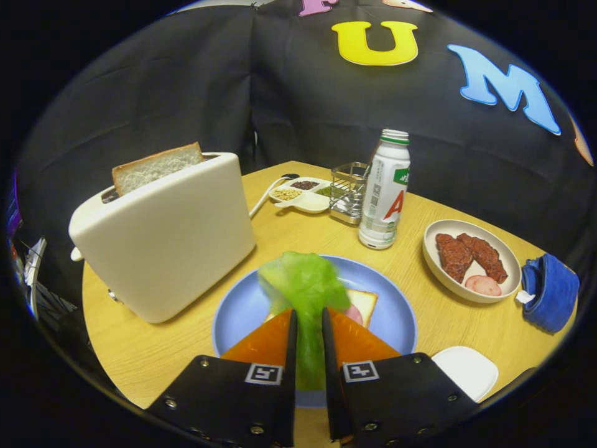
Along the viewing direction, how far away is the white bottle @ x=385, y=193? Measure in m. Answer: Around 0.257 m.
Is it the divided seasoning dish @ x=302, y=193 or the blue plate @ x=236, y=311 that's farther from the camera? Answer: the divided seasoning dish
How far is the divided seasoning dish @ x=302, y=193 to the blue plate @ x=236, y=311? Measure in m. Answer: I'd say 0.347 m.
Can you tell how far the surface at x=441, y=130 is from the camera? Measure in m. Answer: Estimated at 0.377 m.
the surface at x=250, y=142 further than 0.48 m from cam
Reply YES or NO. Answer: YES
